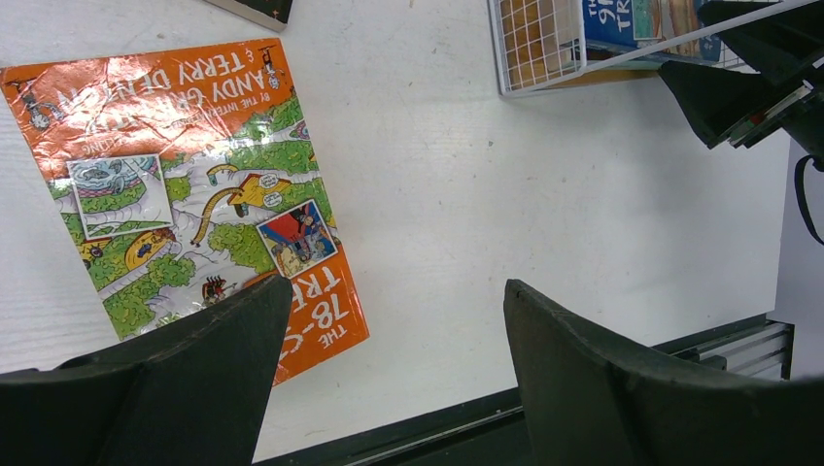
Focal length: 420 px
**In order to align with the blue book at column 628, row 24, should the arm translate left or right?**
right

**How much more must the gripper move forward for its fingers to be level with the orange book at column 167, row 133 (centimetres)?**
~9.7 centimetres

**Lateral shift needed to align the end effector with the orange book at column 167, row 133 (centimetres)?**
12.2 centimetres left

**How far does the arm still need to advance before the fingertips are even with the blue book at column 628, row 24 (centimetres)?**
~26.0 centimetres

